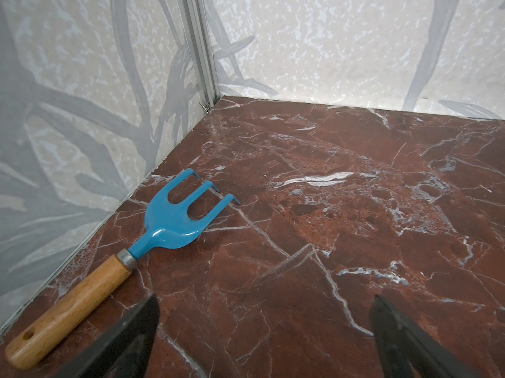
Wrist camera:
Tell me whether the jaws would still fall short of the wooden handle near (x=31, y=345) once pushed 1 cm along their axis. Reply YES or NO. Answer: YES
From the end effector's own viewpoint, up or down to point at the wooden handle? Answer: down
so is the wooden handle left of the tool tip or what
Reply YES or NO. Answer: YES
